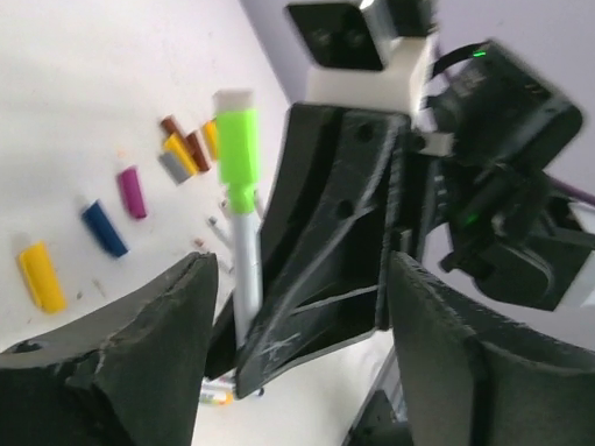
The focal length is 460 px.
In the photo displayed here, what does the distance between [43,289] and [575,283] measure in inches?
12.52

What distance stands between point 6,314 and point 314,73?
20.5cm

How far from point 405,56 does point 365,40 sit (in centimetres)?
2.1

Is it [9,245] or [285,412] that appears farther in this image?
[285,412]

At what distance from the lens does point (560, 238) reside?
269mm

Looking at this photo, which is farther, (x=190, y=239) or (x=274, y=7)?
(x=274, y=7)

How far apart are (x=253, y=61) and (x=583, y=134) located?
0.482m

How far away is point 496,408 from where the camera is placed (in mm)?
66

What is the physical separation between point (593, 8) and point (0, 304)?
72.7 centimetres

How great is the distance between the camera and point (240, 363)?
164mm

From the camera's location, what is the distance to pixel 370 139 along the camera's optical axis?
0.625ft

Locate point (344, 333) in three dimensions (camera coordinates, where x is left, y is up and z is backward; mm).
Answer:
(-21, -49, -203)

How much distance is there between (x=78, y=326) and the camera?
0.285 feet

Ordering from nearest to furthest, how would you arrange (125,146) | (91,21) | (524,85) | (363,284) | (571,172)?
(363,284) < (524,85) < (125,146) < (91,21) < (571,172)

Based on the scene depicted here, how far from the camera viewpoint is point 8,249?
10.16 inches

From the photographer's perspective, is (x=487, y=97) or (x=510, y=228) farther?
(x=510, y=228)

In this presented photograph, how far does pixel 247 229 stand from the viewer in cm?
15.9

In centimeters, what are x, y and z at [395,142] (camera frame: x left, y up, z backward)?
(-4.1, 3.4, -18.9)

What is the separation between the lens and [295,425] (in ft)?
1.344

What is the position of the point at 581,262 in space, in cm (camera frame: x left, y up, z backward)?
(-17.2, -2.4, -27.3)

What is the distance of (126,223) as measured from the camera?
341 mm

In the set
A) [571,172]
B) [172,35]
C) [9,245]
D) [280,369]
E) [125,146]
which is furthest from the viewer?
[571,172]

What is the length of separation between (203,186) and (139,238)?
11.1 centimetres
